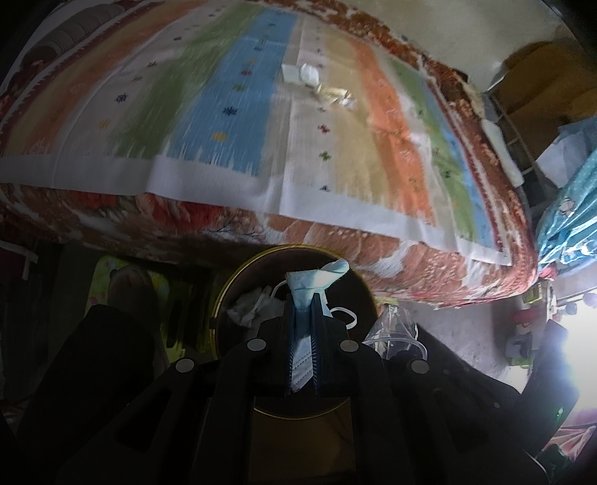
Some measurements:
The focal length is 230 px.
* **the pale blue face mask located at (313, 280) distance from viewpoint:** 5.1 in
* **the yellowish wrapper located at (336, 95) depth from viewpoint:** 13.6 in
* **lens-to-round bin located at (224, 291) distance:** 10.3 in
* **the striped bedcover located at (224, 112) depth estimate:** 10.7 in
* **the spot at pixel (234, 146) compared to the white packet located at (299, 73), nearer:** the spot at pixel (234, 146)
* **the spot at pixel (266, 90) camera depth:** 12.4 in
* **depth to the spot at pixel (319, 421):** 12.1 in
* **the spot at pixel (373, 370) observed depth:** 2.4 in
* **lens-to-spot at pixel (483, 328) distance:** 50.0 in
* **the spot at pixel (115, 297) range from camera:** 14.1 in
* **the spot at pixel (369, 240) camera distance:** 12.4 in
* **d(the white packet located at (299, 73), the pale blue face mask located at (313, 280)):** 17.3 in
